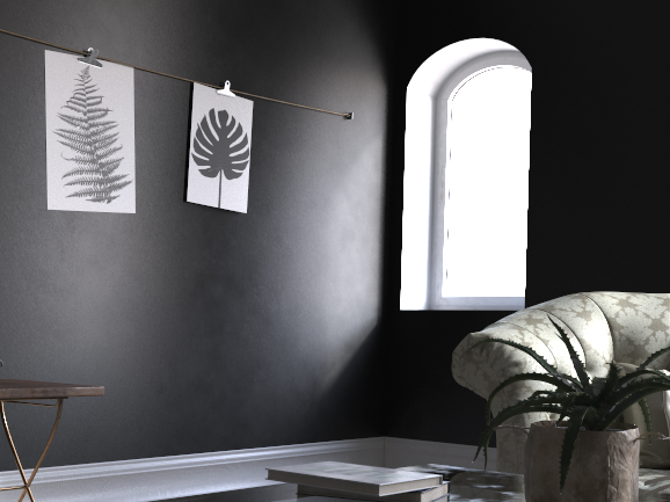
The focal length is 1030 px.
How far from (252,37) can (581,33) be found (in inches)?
67.4

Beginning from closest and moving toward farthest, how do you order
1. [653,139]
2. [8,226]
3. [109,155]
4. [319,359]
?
[8,226] < [109,155] < [653,139] < [319,359]

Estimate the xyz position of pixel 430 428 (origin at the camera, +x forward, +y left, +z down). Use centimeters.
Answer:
(584, -55, 102)

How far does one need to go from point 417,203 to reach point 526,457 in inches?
176

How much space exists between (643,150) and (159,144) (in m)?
2.38

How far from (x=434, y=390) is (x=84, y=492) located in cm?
224

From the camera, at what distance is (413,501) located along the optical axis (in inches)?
80.8

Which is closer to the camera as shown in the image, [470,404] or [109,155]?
[109,155]

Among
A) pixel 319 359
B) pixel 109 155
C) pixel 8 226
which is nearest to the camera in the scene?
pixel 8 226

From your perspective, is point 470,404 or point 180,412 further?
point 470,404

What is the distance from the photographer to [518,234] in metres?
5.98

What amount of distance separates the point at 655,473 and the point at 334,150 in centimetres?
280

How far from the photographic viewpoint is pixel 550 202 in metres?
5.49

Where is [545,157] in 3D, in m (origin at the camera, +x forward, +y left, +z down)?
(5.53, -1.12, -0.50)

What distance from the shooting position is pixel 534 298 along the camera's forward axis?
5.49 m

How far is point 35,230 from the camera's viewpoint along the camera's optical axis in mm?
4265

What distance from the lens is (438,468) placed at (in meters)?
2.66

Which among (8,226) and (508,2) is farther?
(508,2)

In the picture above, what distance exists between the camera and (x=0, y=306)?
13.5 feet

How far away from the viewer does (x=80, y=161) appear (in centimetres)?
446

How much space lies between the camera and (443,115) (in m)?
6.34

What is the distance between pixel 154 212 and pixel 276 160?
0.88 metres

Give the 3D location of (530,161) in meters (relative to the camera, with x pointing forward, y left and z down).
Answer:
(5.59, -1.05, -0.48)
